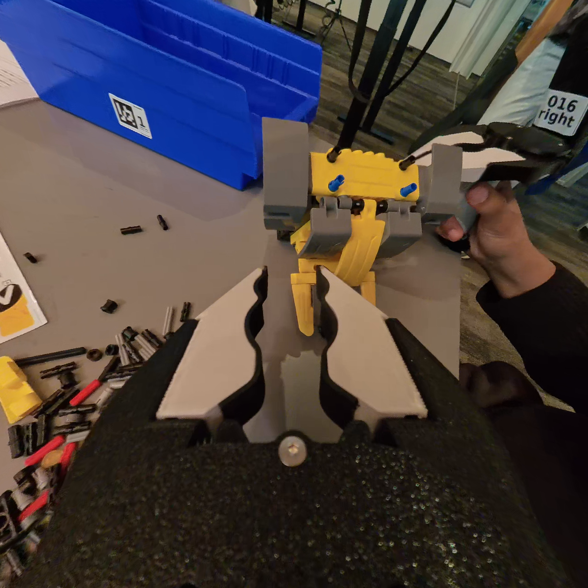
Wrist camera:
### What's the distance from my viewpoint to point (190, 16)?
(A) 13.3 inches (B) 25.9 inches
A

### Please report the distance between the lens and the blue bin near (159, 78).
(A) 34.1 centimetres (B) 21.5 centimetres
B

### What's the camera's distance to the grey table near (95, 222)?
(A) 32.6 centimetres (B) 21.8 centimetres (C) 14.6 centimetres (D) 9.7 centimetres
B

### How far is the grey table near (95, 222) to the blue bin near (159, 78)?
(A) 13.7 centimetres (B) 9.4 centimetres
A

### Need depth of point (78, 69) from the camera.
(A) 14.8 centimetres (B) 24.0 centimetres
B

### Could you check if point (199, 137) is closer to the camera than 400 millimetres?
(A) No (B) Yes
B

